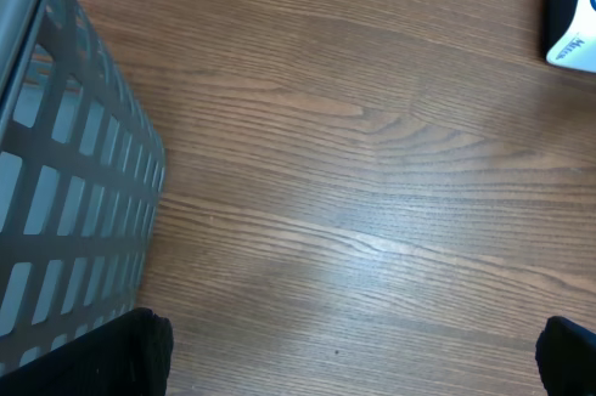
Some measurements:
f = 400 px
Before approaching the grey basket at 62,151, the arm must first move 11.1 cm to the left and 2.0 cm up.
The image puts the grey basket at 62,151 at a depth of 15.2 cm.
